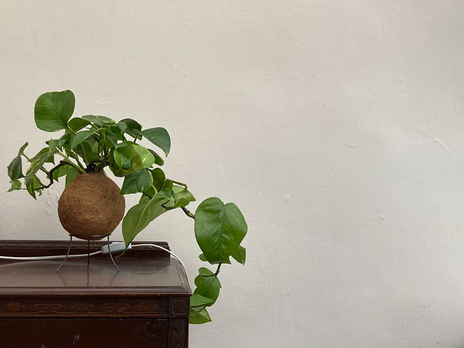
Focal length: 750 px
camera-to-metal plant stand distance (metres) ... 1.8
camera-to-pothos plant distance (metres) ... 1.6
camera-to-green leaf near column 218, row 229 distance (metres) ... 1.7
camera-to-brown root ball near column 91, row 206 distance (metres) ... 1.7
the green leaf near column 218, row 229 est. width (metres) ... 0.1
